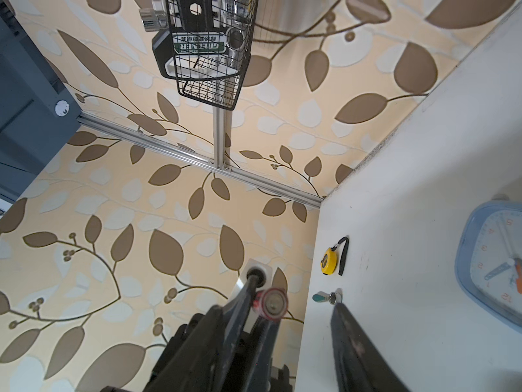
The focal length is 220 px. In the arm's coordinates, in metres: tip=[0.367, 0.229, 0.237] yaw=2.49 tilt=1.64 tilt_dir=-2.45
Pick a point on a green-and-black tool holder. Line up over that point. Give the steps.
Green-and-black tool holder: pixel (199, 45)
Going straight down, the gripper lands: right of the image
Offset right in the image ≈ 0.146 m (measured parallel to the ground, though from here the point appears left of the landing spot)
Offset up in the image ≈ 0.256 m
Image right, in the arm's axes = (cos(yaw), sin(yaw)) = (cos(2.49), sin(2.49)) = (-0.795, 0.606)
Image up, in the arm's axes = (-sin(yaw), cos(yaw)) = (-0.606, -0.795)
Move = offset right · image right + offset up · image up = 0.146 · (-0.795, 0.606) + 0.256 · (-0.606, -0.795) = (-0.271, -0.115) m
Target = tip + move = (0.367, 0.229) + (-0.271, -0.115) = (0.096, 0.114) m
Distance to move = √((-0.271)² + (-0.115)²) = 0.294 m
Lined up before moving (within 0.02 m)? 0.294 ≥ 0.02, so no
